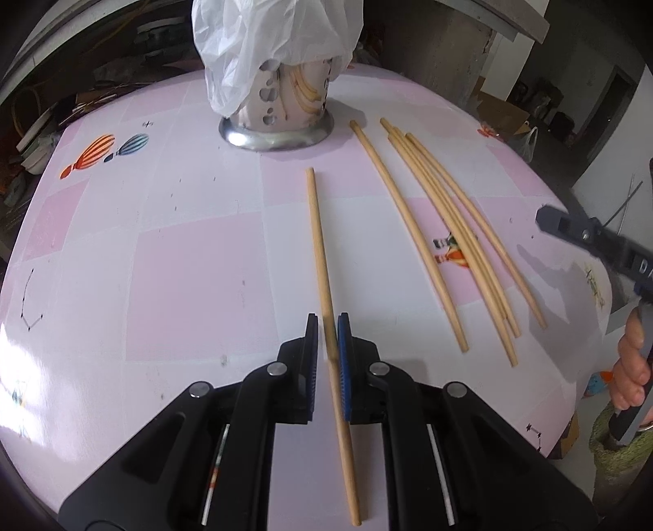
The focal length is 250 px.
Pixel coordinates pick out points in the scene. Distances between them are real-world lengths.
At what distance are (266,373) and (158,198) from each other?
0.169 m

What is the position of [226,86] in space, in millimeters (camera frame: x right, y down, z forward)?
(-78, -133, 147)

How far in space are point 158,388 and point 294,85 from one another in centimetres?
22.6

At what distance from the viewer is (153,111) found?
225mm

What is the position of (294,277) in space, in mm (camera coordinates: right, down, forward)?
(-20, 10, 147)

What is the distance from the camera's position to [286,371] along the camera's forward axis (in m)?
0.078

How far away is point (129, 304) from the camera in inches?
4.76

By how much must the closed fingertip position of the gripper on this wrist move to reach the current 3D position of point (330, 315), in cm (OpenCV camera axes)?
(0.2, -0.4, 0.4)

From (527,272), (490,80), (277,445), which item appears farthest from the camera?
(490,80)

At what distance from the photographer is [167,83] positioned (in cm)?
25.6

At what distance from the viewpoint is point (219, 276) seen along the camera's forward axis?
14.0 centimetres

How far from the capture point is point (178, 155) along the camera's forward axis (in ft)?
0.624

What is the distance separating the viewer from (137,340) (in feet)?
0.364

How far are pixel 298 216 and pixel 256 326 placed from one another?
80 mm

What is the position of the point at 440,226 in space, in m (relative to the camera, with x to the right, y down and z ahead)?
(0.089, -0.026, 0.183)

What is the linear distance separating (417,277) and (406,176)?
0.101 metres

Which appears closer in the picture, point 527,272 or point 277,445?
point 277,445

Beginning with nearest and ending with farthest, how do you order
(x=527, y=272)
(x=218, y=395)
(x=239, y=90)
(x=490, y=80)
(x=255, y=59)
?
(x=218, y=395) → (x=255, y=59) → (x=239, y=90) → (x=527, y=272) → (x=490, y=80)

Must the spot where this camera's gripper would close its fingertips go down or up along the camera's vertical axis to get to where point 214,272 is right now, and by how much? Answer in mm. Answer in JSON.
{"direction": "up", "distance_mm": 27}

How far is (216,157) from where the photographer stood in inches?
7.57

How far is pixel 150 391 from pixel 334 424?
0.102 m

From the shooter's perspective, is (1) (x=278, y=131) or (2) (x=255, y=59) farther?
(1) (x=278, y=131)

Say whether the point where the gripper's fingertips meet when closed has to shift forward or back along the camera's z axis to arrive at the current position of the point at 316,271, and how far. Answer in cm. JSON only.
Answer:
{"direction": "forward", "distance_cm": 2.0}

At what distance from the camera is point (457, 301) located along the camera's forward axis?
0.152 metres

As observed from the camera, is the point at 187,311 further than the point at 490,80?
No

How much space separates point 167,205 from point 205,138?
0.289 ft

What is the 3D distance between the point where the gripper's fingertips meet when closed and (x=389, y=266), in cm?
5.7
